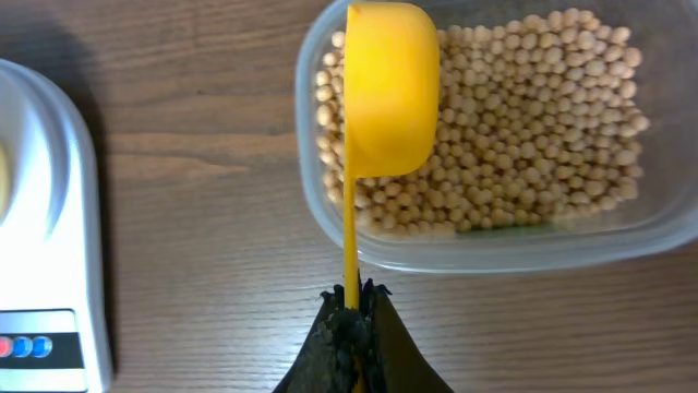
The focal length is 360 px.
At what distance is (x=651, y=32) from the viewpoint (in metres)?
0.141

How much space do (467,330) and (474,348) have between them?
0.037 feet

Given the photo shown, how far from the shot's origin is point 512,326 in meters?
0.200

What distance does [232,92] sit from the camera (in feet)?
0.736

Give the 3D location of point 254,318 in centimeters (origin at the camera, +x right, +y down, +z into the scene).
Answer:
(-5.6, 7.7, 22.0)

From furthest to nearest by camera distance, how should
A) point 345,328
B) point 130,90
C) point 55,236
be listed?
point 130,90
point 55,236
point 345,328

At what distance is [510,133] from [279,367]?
0.187 m

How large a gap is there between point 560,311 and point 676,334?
0.192 feet

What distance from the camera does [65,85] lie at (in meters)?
0.240

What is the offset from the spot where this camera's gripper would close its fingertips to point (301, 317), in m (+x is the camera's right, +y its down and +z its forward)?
(-0.027, 0.040, 0.121)

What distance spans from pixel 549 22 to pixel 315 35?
0.336 ft

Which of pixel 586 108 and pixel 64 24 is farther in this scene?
pixel 64 24

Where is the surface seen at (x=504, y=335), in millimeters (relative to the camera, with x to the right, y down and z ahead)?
(90, 80, 200)

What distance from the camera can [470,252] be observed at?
13.8 cm

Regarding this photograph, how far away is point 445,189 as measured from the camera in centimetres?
15.6

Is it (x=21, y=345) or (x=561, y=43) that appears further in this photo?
(x=21, y=345)

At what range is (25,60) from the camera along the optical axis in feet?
0.803

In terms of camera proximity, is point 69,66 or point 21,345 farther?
point 69,66

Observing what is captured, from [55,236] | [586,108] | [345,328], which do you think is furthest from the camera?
[55,236]

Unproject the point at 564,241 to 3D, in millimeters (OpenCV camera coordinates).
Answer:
(82, 18, 132)

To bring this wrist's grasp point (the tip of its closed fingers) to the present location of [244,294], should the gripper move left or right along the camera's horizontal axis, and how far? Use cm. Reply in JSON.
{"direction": "left", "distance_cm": 6.3}

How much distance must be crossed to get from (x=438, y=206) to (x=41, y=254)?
0.767ft

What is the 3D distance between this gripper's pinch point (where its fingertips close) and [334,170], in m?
0.067

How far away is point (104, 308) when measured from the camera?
233 millimetres

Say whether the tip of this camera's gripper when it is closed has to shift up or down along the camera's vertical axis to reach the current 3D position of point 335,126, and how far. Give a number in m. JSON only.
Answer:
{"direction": "up", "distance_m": 0.063}

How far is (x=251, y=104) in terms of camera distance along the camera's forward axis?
0.223 m

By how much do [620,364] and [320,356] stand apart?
209mm
